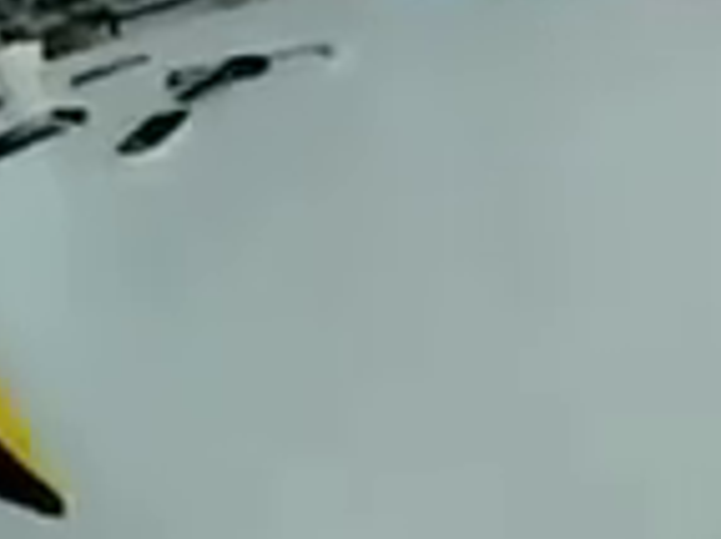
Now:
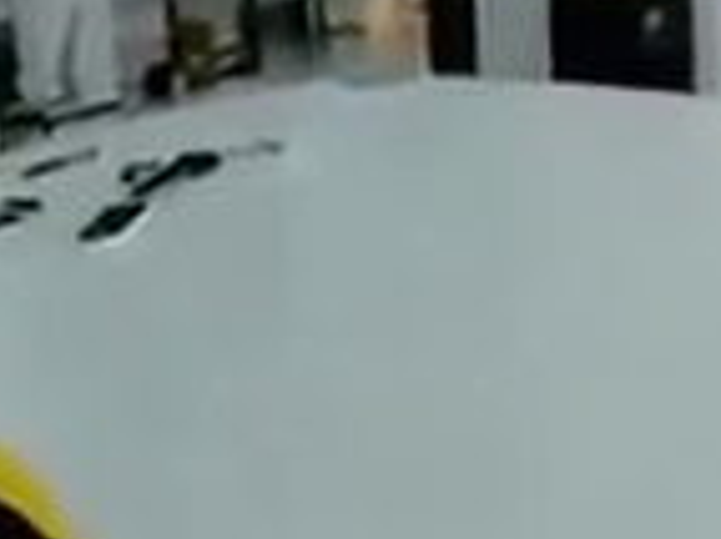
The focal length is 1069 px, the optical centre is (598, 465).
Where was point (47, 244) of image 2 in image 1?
[87, 155]
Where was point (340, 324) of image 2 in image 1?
[371, 240]
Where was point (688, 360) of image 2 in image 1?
[720, 279]
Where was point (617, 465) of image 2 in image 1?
[634, 396]
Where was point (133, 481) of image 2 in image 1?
[151, 411]
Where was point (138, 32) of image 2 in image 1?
out of view
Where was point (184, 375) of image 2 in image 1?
[211, 296]
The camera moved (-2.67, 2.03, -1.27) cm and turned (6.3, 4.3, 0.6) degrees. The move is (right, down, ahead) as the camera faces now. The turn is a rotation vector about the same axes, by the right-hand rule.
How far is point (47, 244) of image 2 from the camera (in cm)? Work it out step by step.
In image 1: (87, 155)
Lens distortion: too large to triangulate
Estimated depth ≈ 87.2 cm
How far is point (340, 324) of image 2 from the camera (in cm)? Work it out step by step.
In image 1: (371, 240)
Lens distortion: too large to triangulate
Estimated depth ≈ 63.1 cm
